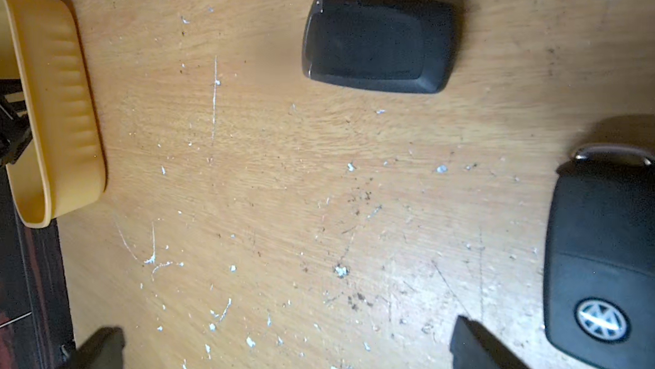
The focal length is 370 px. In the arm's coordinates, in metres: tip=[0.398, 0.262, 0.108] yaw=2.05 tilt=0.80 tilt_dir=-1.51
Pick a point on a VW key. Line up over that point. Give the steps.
VW key: pixel (615, 274)
Spot straight below the gripper: (436, 224)
Offset right in the picture ≈ 0.060 m
Offset up in the picture ≈ 0.007 m, ignoring height (the point only appears below the landing spot because of the viewpoint)
Picture right, in the arm's axes = (cos(yaw), sin(yaw)) = (cos(2.05), sin(2.05)) = (-0.461, 0.887)
Picture up, in the arm's axes = (-sin(yaw), cos(yaw)) = (-0.887, -0.461)
Move = offset right × picture right + offset up × picture up = 0.060 × (-0.461, 0.887) + 0.007 × (-0.887, -0.461) = (-0.034, 0.050) m
New position = tip + move = (0.398, 0.262) + (-0.034, 0.050) = (0.364, 0.312) m
Distance to move = √((-0.034)² + 0.050²) = 0.060 m
Lined up to begin with (within 0.02 m)? 0.060 ≥ 0.02, so no
